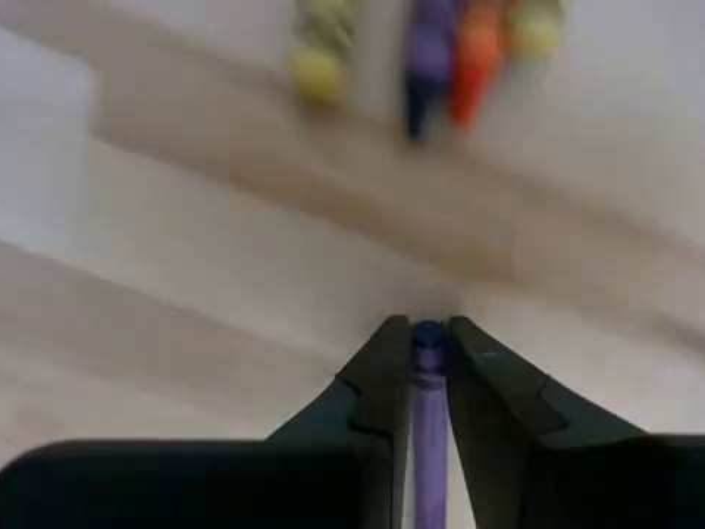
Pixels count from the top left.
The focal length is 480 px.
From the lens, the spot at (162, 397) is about 12.5 cm away.
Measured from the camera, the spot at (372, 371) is 7.7 cm away.
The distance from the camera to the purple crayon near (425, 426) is 11.4 cm.
